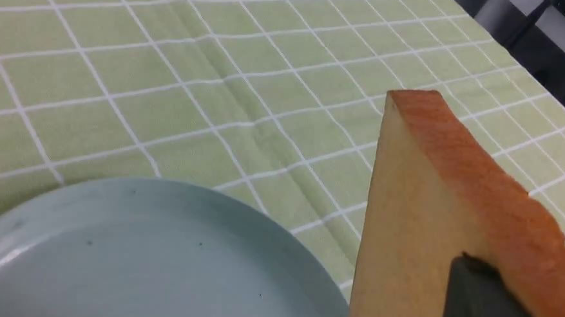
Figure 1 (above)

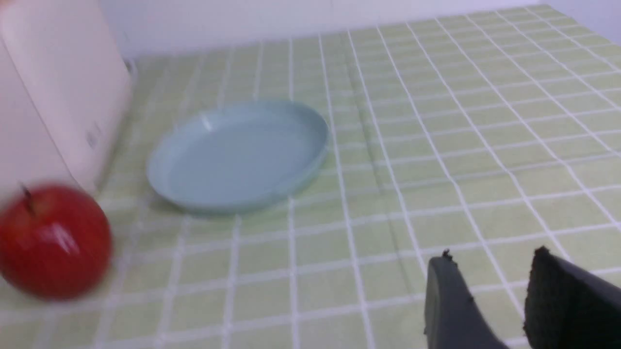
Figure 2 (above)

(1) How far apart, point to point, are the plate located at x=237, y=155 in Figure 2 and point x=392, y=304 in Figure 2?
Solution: roughly 9.8 inches
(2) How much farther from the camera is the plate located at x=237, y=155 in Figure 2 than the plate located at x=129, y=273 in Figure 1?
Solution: 7.5 inches
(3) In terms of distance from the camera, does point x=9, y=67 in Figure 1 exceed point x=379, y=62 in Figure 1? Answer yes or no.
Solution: no
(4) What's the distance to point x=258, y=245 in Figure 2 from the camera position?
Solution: roughly 14.2 inches
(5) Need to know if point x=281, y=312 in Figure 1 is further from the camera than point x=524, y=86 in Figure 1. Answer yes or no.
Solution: no
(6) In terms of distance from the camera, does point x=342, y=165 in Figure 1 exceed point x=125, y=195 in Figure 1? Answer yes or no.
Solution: yes
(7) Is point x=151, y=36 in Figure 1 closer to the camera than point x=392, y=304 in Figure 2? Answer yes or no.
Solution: no
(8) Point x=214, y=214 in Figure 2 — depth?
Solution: roughly 15.7 inches
